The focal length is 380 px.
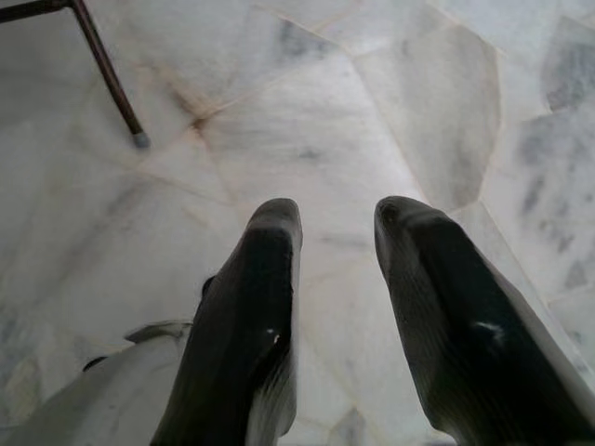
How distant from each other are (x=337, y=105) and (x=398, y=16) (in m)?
0.213

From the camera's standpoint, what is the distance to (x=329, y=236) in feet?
2.207

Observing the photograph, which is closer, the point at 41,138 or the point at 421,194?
the point at 421,194

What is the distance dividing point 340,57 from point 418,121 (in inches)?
7.44

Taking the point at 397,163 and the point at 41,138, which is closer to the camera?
the point at 397,163

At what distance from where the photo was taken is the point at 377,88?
2.289 ft

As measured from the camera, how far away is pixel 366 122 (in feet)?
2.272

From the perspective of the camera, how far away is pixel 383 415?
642 mm

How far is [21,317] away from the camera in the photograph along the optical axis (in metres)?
0.680

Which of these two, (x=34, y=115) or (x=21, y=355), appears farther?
(x=34, y=115)

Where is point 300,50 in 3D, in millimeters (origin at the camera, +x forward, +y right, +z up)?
(704, 13, 320)

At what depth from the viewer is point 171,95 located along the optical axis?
2.307 ft

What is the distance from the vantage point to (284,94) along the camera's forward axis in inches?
27.47

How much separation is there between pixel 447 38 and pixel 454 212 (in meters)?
0.332

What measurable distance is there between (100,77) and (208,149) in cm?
27.4

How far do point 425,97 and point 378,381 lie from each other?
0.519 meters

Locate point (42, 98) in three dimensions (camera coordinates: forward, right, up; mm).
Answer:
(785, -525, 257)

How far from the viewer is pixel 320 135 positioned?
69.1cm

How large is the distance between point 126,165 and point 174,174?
0.095 meters

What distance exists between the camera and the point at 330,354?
651mm

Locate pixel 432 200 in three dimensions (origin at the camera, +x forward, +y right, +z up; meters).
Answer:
(0.680, 0.252, 0.038)
